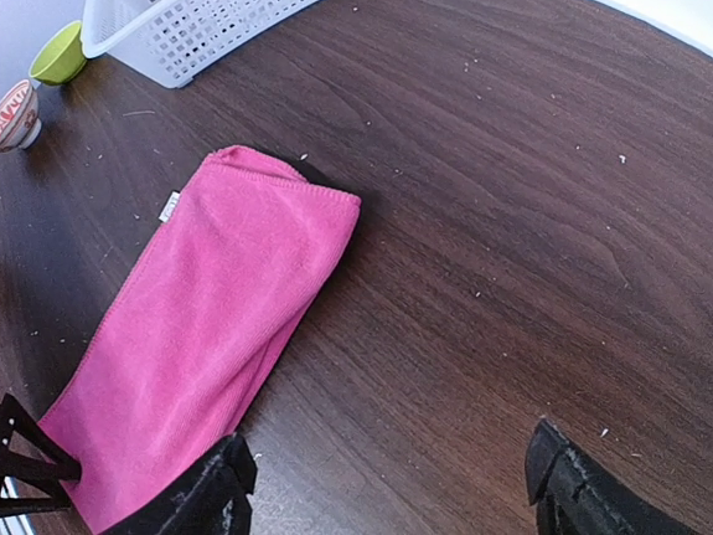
Input: As pictured, are the gripper fingers to the left or the right of the pink towel near (x=208, y=308)?
Output: Right
Input: If we want the gripper closer to the small white tag, do we nudge it right or left?
Output: Left
Input: Which vertical direction in the frame gets the small white tag over to the pink towel near (x=208, y=308)?
Output: Down
